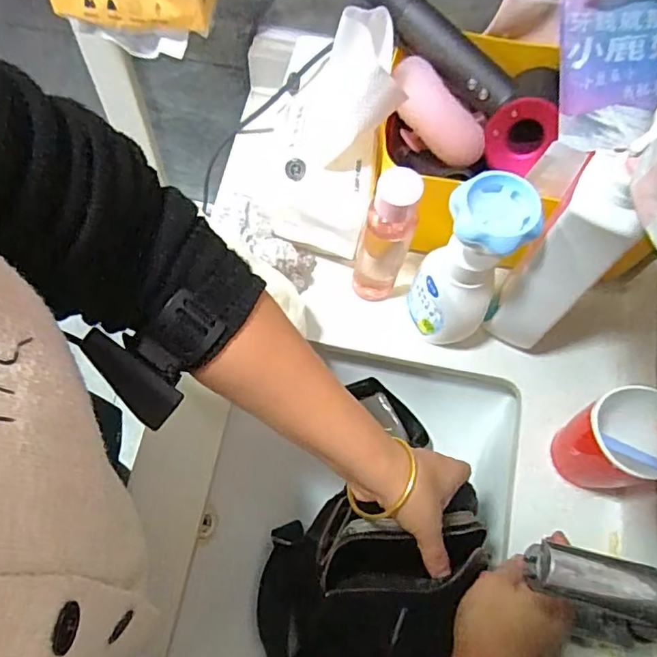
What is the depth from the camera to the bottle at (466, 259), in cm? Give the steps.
Edge pixels: (520, 177), (420, 334)
Physical span across the line of sight ≈ 17.0 cm
Apparent span = √((520 - 420)² + (334 - 177)²) = 186 px
Focal length ≈ 550 px
Distance from the camera = focal length × physical span / apparent span = 550 × 17.0 / 186 = 50.3 cm
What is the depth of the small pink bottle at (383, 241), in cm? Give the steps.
Edge pixels: (407, 168), (367, 300)
Physical span across the line of sight ≈ 13.2 cm
Apparent span = √((407 - 367)² + (300 - 168)²) = 138 px
Distance from the camera = focal length × physical span / apparent span = 550 × 13.2 / 138 = 52.6 cm
